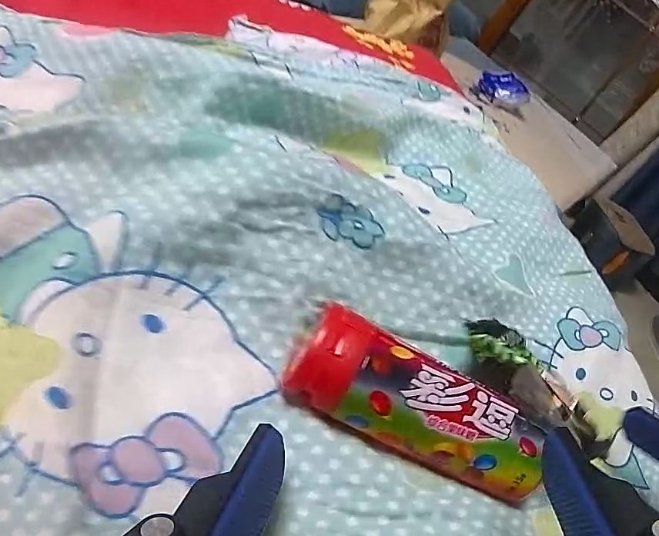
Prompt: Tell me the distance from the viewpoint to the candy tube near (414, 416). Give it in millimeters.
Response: 136 millimeters

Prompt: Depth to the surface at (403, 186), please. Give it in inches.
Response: 10.1 inches

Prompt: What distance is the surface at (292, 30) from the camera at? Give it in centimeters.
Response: 37.6 centimeters

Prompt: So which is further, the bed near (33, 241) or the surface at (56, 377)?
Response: The bed near (33, 241)

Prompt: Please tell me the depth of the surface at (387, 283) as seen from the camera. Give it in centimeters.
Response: 18.5 centimeters

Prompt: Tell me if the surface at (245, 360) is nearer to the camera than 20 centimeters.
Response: Yes

